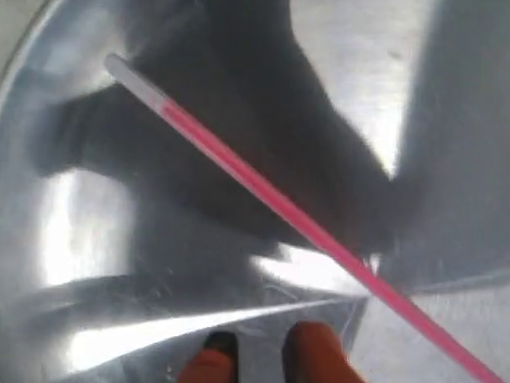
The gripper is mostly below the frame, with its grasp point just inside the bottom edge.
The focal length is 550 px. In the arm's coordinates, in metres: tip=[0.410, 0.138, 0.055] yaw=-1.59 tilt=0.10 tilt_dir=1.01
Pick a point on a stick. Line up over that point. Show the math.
Stick: pixel (318, 231)
Going straight down, the gripper lands at: (280, 265)
Error right in the image ≈ 0.012 m
Error up in the image ≈ 0.012 m
Image right, in the arm's axes = (cos(yaw), sin(yaw)) = (cos(-1.59), sin(-1.59)) = (-0.019, -1.000)
Image up, in the arm's axes = (-sin(yaw), cos(yaw)) = (1.000, -0.019)
Move = error right · image right + error up · image up = 0.012 · (-0.019, -1.000) + 0.012 · (1.000, -0.019) = (0.012, -0.012) m
Target = tip + move = (0.410, 0.138) + (0.012, -0.012) = (0.422, 0.126) m
Distance to move = √(0.012² + (-0.012)²) = 0.017 m
Already lined up (within 0.02 m)? 0.017 < 0.02, so yes
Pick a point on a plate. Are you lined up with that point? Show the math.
Plate: pixel (29, 248)
Going straight down, the gripper lands at: (280, 265)
Error right in the image ≈ -0.084 m
Error up in the image ≈ 0.003 m
Image right, in the arm's axes = (cos(yaw), sin(yaw)) = (cos(-1.59), sin(-1.59)) = (-0.019, -1.000)
Image up, in the arm's axes = (-sin(yaw), cos(yaw)) = (1.000, -0.019)
Move = error right · image right + error up · image up = -0.084 · (-0.019, -1.000) + 0.003 · (1.000, -0.019) = (0.005, 0.084) m
Target = tip + move = (0.410, 0.138) + (0.005, 0.084) = (0.415, 0.222) m
Distance to move = √(0.005² + 0.084²) = 0.084 m
Lined up (within 0.02 m)? 0.084 ≥ 0.02, so no
